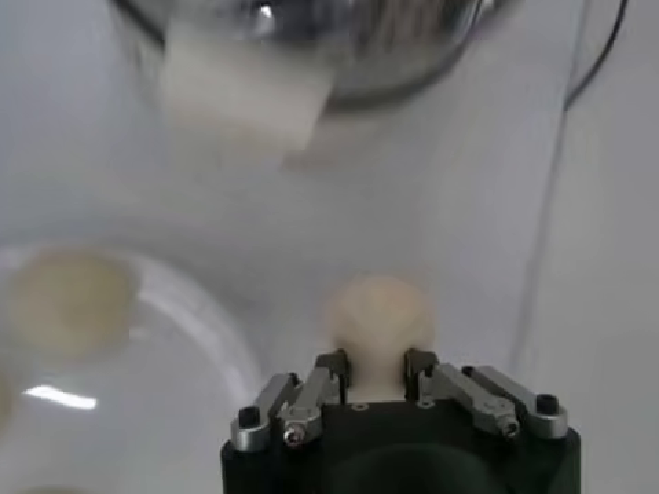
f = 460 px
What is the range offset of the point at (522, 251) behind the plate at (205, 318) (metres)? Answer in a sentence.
Subtracting the depth of the plate at (205, 318) from that of the point at (522, 251) gives 0.104 m.
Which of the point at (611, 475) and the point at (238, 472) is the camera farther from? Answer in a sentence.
Of the point at (611, 475) and the point at (238, 472), the one sitting further away is the point at (611, 475).
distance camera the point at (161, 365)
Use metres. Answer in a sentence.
The camera is separated from the point at (161, 365) by 0.413 m.
